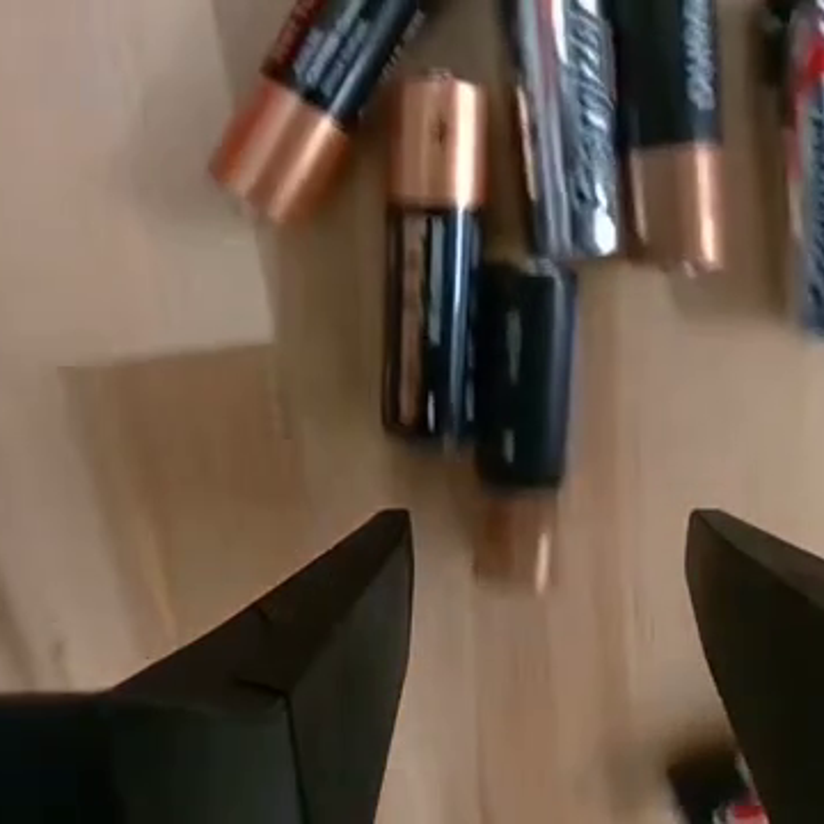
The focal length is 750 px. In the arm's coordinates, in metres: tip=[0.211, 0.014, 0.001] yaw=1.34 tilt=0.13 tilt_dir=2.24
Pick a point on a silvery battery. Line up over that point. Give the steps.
Silvery battery: pixel (552, 81)
Spot straight below the gripper: (553, 511)
Error right in the image ~ -0.003 m
Error up in the image ~ 0.063 m
Image right, in the arm's axes = (cos(yaw), sin(yaw)) = (cos(1.34), sin(1.34)) = (0.229, 0.973)
Image up, in the arm's axes = (-sin(yaw), cos(yaw)) = (-0.973, 0.229)
Move = error right * image right + error up * image up = -0.003 * (0.229, 0.973) + 0.063 * (-0.973, 0.229) = (-0.062, 0.012) m
Target = tip + move = (0.211, 0.014) + (-0.062, 0.012) = (0.149, 0.026) m
Length of the move = sqrt((-0.062)**2 + 0.012**2) = 0.063 m
Lined up before moving (within 0.02 m)? 0.063 >= 0.02, so no
